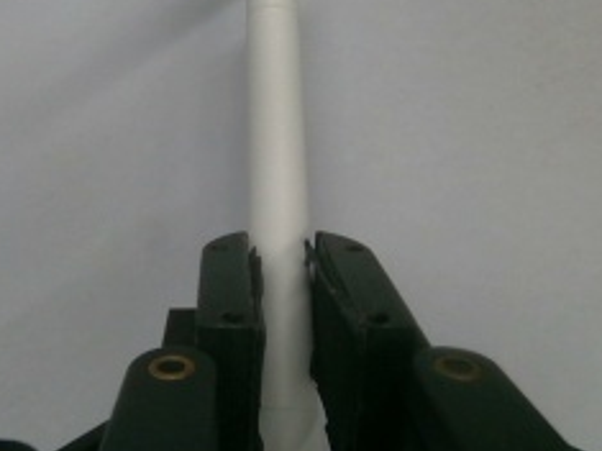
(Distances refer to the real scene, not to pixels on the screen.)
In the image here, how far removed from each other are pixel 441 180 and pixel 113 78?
9.6 centimetres

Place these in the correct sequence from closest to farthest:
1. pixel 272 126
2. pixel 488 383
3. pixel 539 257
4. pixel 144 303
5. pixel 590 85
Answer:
pixel 488 383 → pixel 272 126 → pixel 144 303 → pixel 539 257 → pixel 590 85

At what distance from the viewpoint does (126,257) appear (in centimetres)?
13.3

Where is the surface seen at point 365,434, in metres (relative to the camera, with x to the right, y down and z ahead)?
(0.009, 0.028, 0.076)

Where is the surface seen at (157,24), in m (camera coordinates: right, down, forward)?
(-0.043, -0.061, 0.165)

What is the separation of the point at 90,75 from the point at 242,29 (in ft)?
0.15

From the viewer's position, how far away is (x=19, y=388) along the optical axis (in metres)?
0.12

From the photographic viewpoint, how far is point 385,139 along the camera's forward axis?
0.16 metres

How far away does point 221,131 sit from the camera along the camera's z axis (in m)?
0.15

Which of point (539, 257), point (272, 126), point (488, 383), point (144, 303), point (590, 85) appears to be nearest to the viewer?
point (488, 383)

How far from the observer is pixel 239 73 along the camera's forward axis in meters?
0.16

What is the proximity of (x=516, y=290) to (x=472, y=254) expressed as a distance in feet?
0.04

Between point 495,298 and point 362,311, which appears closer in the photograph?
point 362,311

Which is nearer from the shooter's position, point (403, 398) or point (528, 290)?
point (403, 398)

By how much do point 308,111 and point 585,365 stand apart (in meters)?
0.10

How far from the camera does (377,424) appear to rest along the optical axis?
0.250ft

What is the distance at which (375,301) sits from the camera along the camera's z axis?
3.17 inches

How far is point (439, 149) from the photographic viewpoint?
161mm

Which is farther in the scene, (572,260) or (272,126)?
(572,260)

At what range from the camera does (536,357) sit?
0.14 metres

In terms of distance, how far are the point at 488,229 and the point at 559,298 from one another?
0.079 feet

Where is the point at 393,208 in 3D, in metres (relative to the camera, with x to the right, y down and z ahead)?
(0.024, -0.004, 0.151)

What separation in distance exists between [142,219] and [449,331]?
3.18 inches
